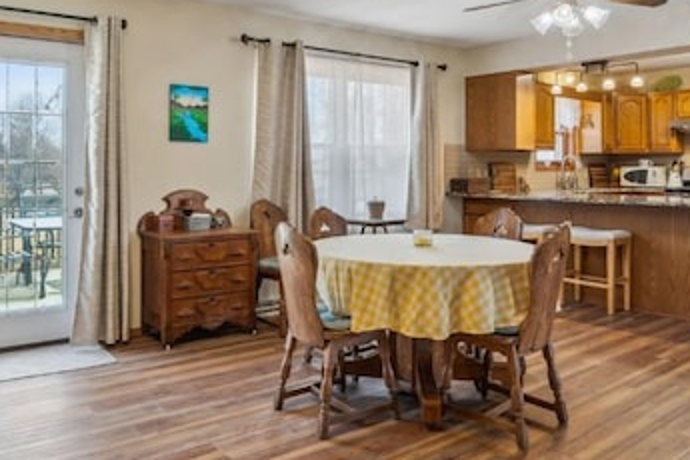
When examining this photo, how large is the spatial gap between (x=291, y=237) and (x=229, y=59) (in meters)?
2.45

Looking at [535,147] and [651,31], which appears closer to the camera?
[651,31]

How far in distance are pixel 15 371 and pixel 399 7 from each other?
3792 millimetres

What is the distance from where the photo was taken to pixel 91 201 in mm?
4028

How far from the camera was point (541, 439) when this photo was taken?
3.05 meters

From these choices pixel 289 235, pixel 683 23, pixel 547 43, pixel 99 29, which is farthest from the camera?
pixel 547 43

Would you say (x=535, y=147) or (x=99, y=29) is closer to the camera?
(x=99, y=29)

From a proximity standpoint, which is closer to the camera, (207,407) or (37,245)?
(207,407)

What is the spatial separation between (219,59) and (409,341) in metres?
2.70

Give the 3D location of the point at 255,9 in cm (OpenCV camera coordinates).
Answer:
(-74, -180, 486)

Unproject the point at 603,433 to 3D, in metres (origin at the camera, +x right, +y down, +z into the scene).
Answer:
(1.16, 0.91, 3.14)

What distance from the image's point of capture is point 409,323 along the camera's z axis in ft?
9.61

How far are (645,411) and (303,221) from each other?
2.75 metres

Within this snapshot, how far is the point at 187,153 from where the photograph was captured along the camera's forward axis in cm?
463

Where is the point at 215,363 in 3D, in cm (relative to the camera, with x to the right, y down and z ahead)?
(-83, 82, 393)

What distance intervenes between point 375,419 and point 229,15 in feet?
10.6

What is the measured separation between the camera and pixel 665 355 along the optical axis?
4.43 metres

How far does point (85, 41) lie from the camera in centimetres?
399

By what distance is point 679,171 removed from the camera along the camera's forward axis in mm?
8614

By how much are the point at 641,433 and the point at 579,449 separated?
389mm

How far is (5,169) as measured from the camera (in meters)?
3.80

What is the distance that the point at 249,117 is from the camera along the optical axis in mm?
4972

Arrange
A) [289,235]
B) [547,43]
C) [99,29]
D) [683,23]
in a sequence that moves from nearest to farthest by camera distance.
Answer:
[289,235]
[99,29]
[683,23]
[547,43]
